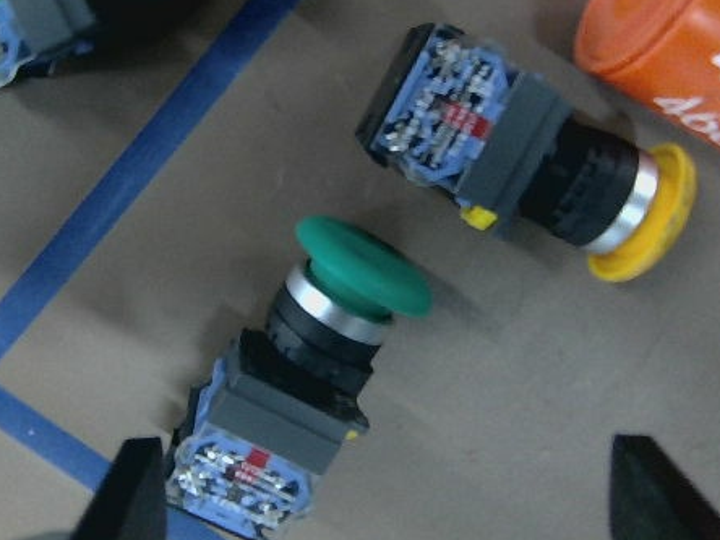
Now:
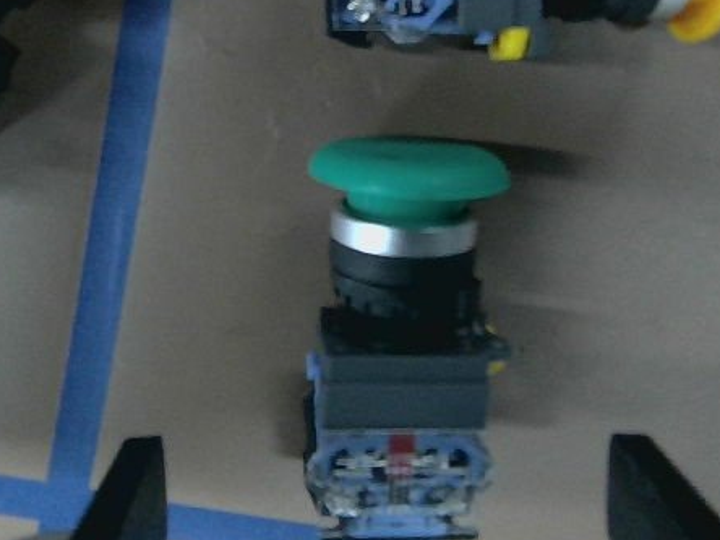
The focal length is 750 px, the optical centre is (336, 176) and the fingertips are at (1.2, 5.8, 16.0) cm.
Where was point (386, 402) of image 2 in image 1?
[262, 424]
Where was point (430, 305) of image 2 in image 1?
[331, 371]
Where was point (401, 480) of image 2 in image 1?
[242, 485]
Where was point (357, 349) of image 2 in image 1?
[261, 376]
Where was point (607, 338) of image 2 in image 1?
[433, 449]
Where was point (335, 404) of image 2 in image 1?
[225, 408]
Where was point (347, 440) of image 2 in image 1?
[221, 438]
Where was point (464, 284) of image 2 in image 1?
[362, 367]
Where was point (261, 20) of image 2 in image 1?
[314, 98]
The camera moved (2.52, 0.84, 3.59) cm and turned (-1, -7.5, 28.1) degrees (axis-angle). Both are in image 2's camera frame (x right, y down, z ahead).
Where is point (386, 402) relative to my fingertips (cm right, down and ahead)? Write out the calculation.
In image 1: (262, 424)
Lens distortion: small
Without the rotation = (262, 424) rotated by (1, 7.5, -28.1) degrees = (479, 393)
Parallax in x = 479 - 386 = 93 px
Pixels from centre = 479 - 336 = 143 px
Depth = (focal length * move right - pixels from centre * move ahead) / parallax = (750 * 2.52 - 143 * 3.59) / 93 = (1890 - 513.37) / 93 = 1376.63 / 93 = 14.8 cm
Right of the camera = (x - centre x) * depth / focal length = (386 - 336) * 14.8 / 750 = 1.0 cm
Down from the camera = (y - centre y) * depth / focal length = (402 - 176) * 14.8 / 750 = 4.5 cm
Offset = (right, down, depth) - fingertips = (1.0, 4.5, 14.8) - (1.2, 5.8, 16.0) = (-0.2, -1.3, -1.2) cm
Between the fingers? maybe
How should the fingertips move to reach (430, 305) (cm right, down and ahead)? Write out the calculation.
In image 1: (331, 371)
Lens distortion: small
Without the rotation = (331, 371) rotated by (1, 7.5, -28.1) degrees = (516, 316)
Parallax in x = 516 - 430 = 86 px
Pixels from centre = 516 - 336 = 180 px
Depth = (focal length * move right - pixels from centre * move ahead) / parallax = (750 * 2.52 - 180 * 3.59) / 86 = (1890 - 646.2) / 86 = 1243.8 / 86 = 14.5 cm
Right of the camera = (x - centre x) * depth / focal length = (430 - 336) * 14.5 / 750 = 1.8 cm
Down from the camera = (y - centre y) * depth / focal length = (305 - 176) * 14.5 / 750 = 2.5 cm
Offset = (right, down, depth) - fingertips = (1.8, 2.5, 14.5) - (1.2, 5.8, 16.0) = (0.6, -3.3, -1.5) cm
Between the fingers? no
